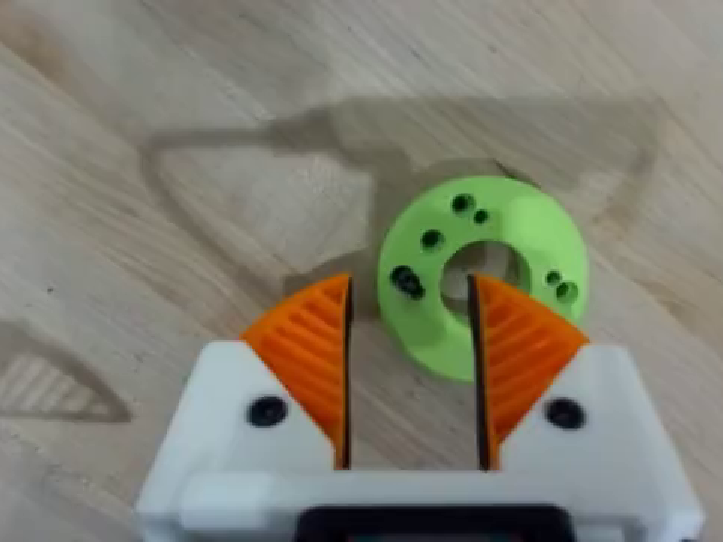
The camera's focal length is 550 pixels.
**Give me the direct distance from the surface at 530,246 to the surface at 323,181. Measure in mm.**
91mm.

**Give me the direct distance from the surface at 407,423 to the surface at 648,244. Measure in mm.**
138mm.

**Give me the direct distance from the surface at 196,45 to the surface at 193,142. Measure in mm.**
38mm.

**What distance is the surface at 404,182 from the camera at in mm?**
235mm.

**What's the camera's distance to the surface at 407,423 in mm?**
259mm.

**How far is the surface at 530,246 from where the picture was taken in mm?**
220mm.

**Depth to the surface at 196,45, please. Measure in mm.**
224mm.

